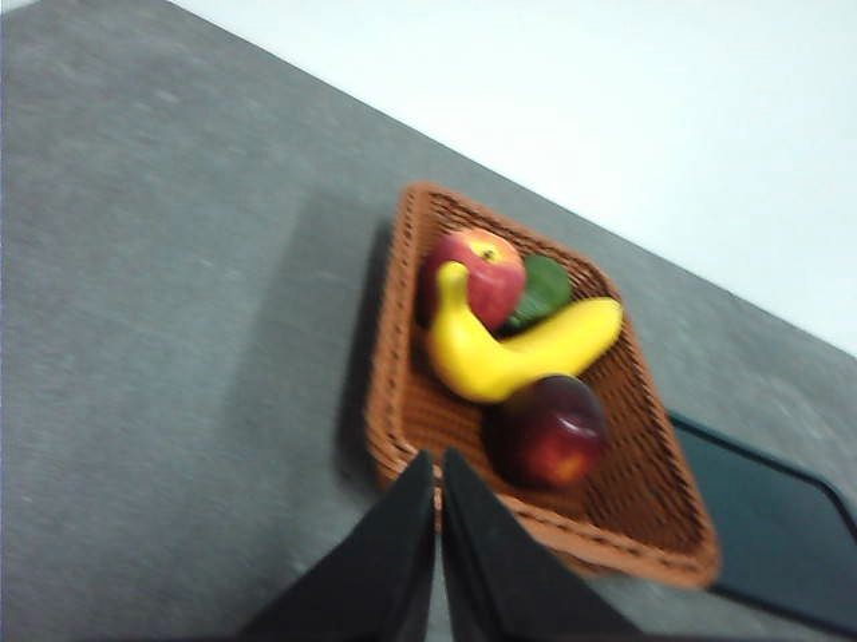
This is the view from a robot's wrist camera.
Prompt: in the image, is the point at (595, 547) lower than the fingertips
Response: yes

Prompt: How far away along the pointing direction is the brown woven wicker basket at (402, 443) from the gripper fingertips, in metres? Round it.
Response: about 0.11 metres

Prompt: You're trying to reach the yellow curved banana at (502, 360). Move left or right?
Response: right

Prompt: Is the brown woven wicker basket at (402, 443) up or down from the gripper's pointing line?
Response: down

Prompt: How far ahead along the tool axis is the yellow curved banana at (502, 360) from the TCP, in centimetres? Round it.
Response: about 22 centimetres

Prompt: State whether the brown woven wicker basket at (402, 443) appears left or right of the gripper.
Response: left

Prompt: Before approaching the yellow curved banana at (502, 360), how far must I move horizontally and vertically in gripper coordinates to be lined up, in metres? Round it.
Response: 0.04 metres right; 0.07 metres down

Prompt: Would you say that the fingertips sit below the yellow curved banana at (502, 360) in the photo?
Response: yes

